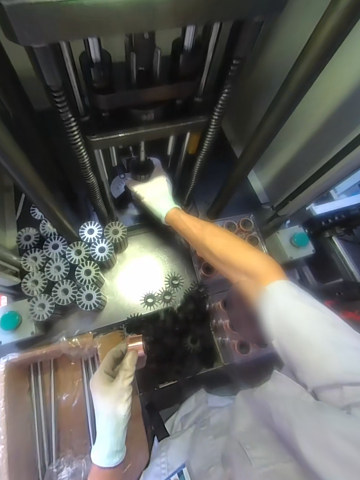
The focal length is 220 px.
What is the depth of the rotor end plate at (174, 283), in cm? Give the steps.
Edges: (174, 272), (174, 291)
Real size ≈ 5.0 cm
Size in pixels = 291 − 272 = 19 px
Distance from the camera = focal length × real size ÷ size in pixels = 220 × 5.0 ÷ 19 = 57.9 cm
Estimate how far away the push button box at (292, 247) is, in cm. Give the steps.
Edges: (267, 250), (309, 238)
Real size ≈ 11.1 cm
Size in pixels = √((309 − 267)² + (250 − 238)²) = 44 px
Distance from the camera = focal length × real size ÷ size in pixels = 220 × 11.1 ÷ 44 = 55.5 cm
